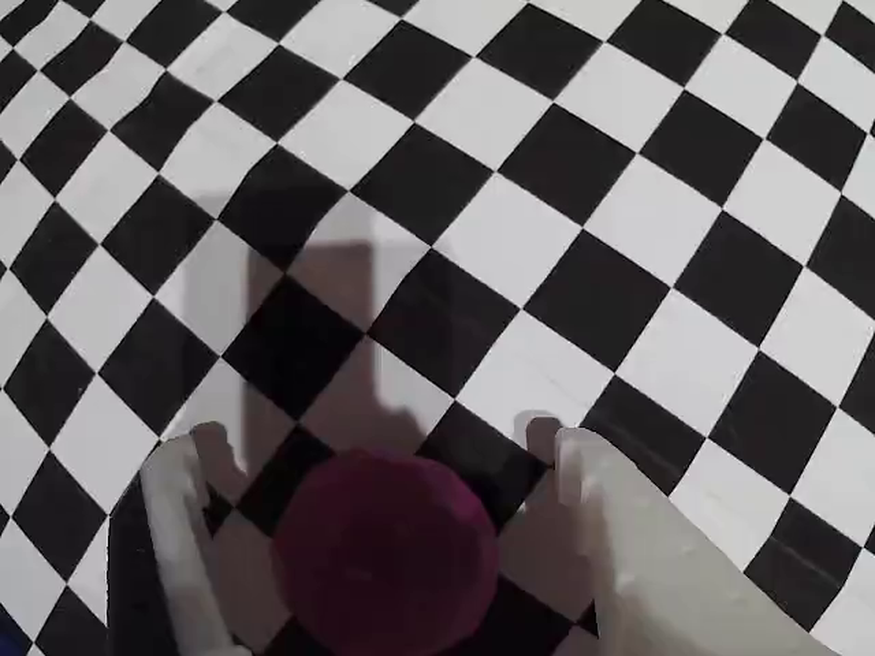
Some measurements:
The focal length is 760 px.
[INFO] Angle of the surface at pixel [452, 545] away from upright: 66 deg
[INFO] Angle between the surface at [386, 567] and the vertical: 85 deg
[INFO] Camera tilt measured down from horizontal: 74 deg
